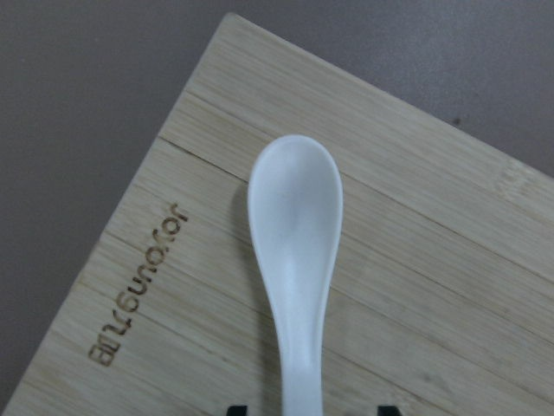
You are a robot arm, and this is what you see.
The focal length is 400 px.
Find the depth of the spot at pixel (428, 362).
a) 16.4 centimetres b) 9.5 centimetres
a
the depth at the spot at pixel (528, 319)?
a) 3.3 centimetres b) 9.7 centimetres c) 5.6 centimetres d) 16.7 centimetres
d
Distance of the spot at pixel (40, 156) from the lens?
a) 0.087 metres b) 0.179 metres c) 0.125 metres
b
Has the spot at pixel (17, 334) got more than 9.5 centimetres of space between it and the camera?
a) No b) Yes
b
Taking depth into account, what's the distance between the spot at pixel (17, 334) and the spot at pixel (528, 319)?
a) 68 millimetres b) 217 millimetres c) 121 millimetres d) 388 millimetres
b
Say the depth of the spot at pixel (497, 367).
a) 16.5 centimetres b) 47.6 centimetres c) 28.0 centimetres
a
